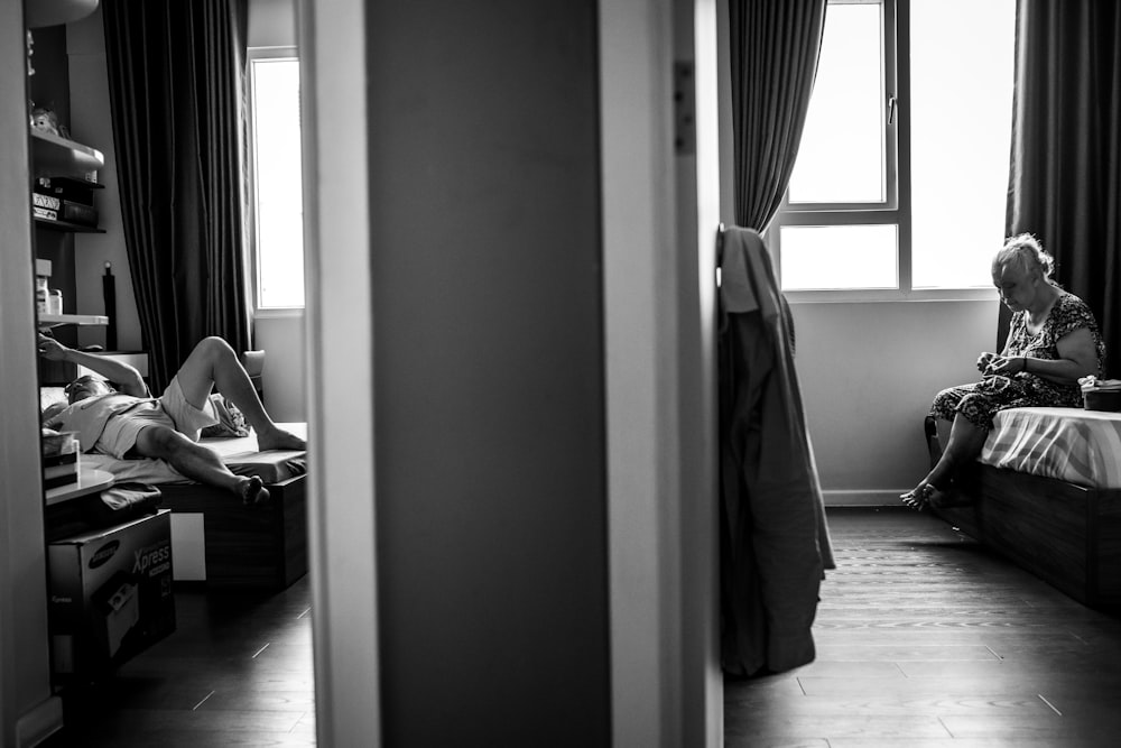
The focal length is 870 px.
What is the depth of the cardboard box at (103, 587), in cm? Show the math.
Endpoints: (167, 511), (58, 684)
Physical size ≈ 46.3 cm
Size in pixels = √((167 - 58)² + (684 - 511)²) = 204 px
Distance from the camera = focal length · physical size / size in pixels = 870 · 46.3 / 204 = 197.5 cm
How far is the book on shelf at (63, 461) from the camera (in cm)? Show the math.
Endpoints: (42, 463), (78, 458)
Physical size ≈ 8.1 cm
Size in pixels = √((78 - 42)² + (463 - 458)²) = 36 px
Distance from the camera = focal length · physical size / size in pixels = 870 · 8.1 / 36 = 195.8 cm
